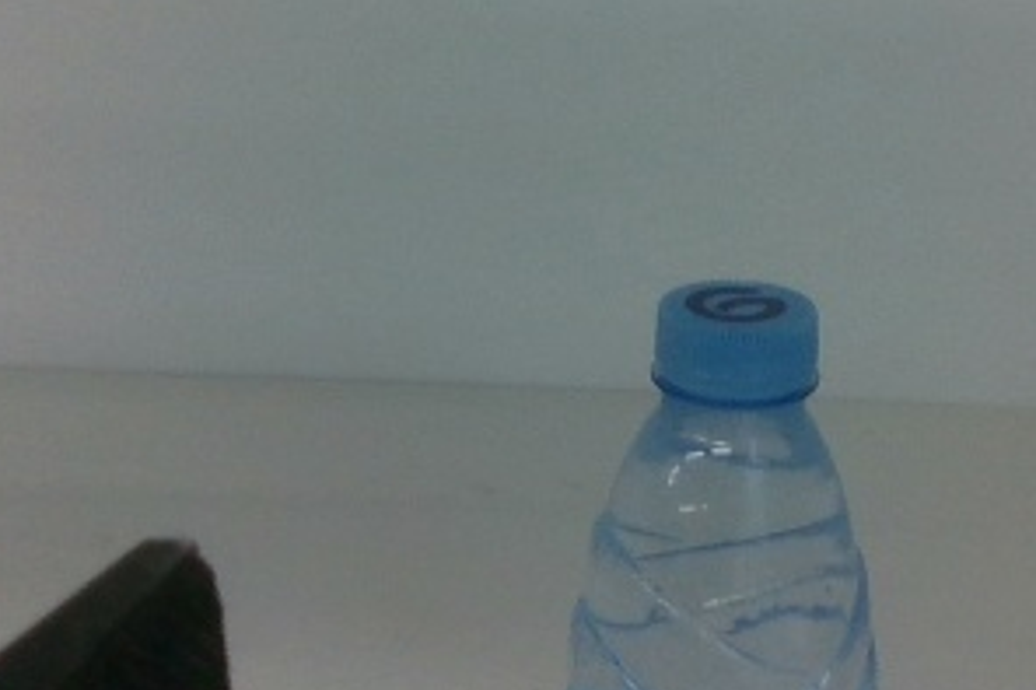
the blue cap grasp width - 3 cm
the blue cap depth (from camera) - 30 cm
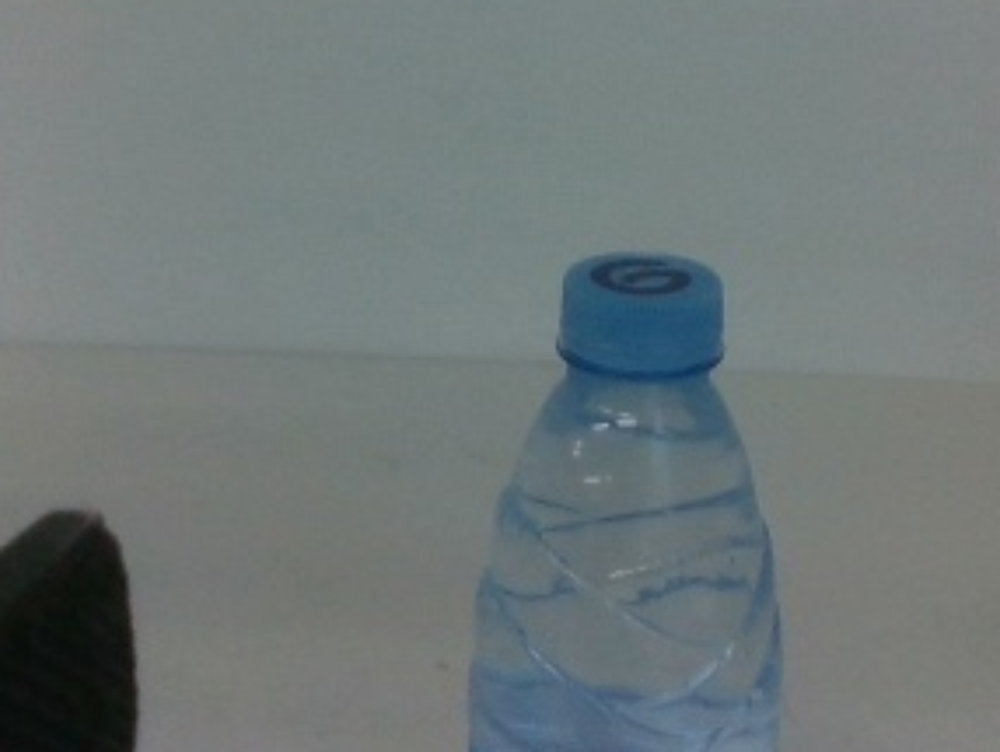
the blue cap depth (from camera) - 30 cm
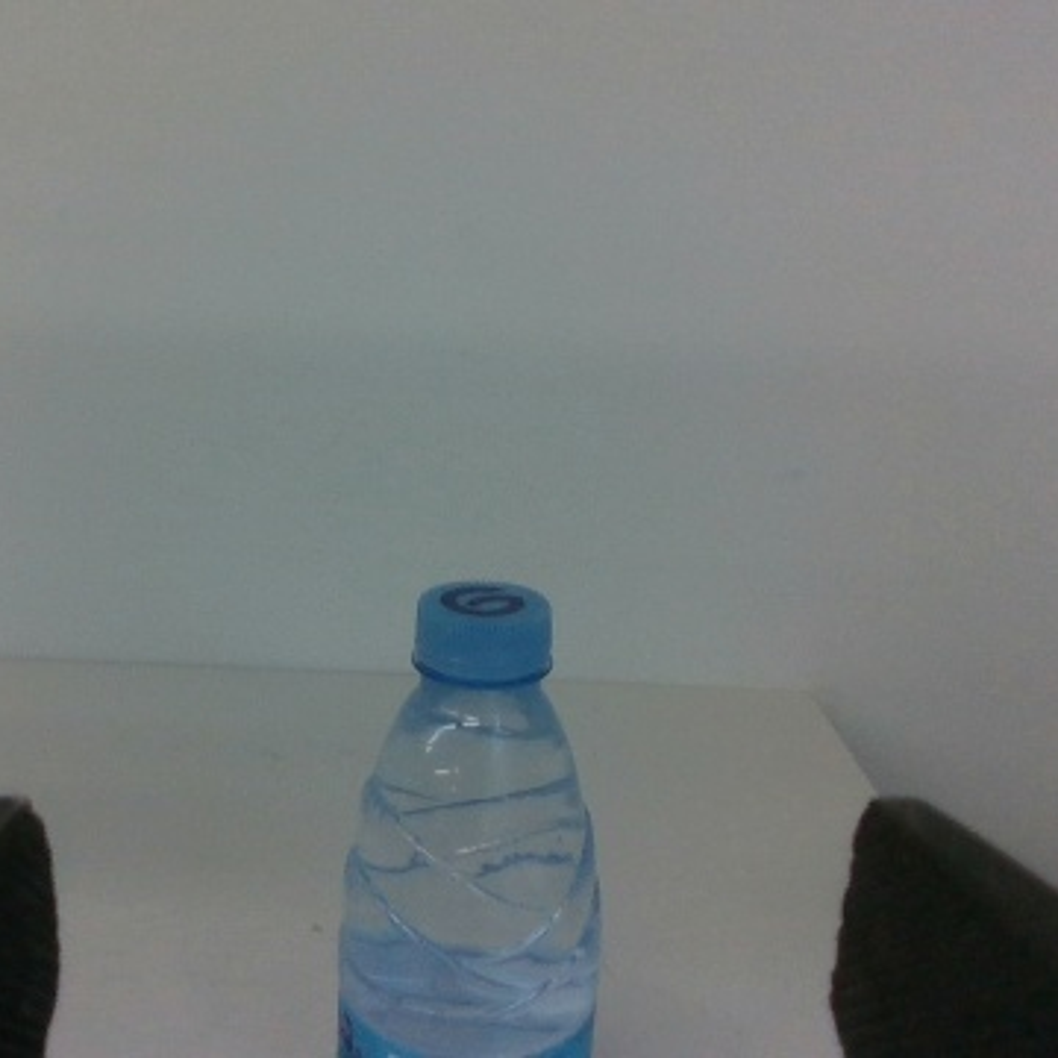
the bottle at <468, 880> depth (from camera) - 30 cm
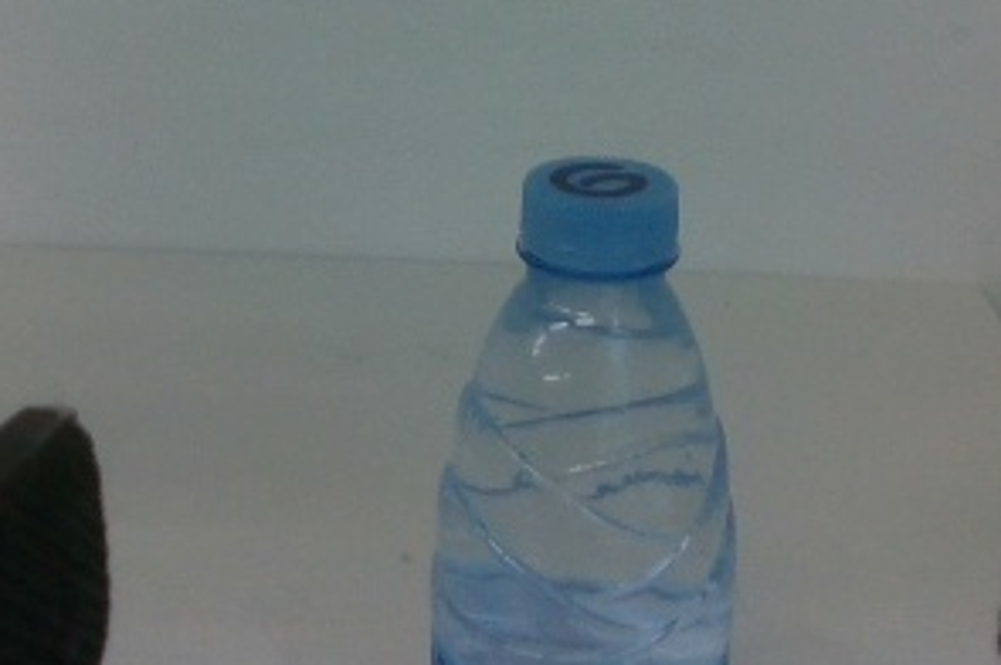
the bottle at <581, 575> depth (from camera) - 30 cm
